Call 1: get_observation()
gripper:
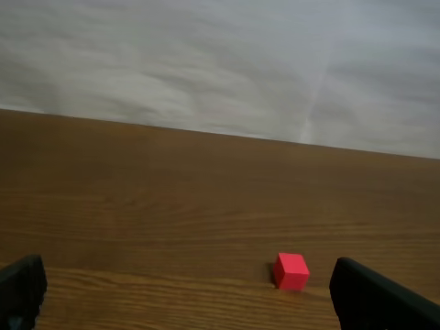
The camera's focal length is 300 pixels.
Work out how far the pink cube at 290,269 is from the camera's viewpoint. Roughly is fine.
0.31 m

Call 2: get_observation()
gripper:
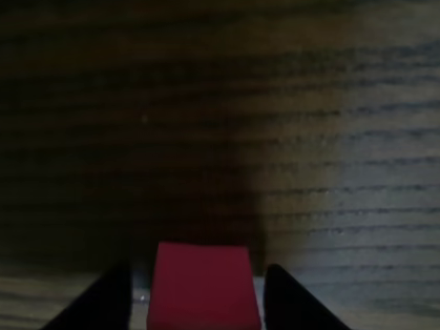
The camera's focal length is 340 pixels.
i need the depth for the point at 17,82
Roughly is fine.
0.08 m

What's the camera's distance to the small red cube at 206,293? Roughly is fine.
0.08 m

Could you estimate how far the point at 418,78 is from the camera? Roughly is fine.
0.08 m

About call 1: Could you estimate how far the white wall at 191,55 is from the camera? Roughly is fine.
0.57 m

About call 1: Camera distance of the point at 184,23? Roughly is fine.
0.54 m

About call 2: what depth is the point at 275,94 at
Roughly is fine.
0.08 m

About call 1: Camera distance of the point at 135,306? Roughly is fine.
0.27 m

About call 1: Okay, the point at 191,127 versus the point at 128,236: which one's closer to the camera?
The point at 128,236

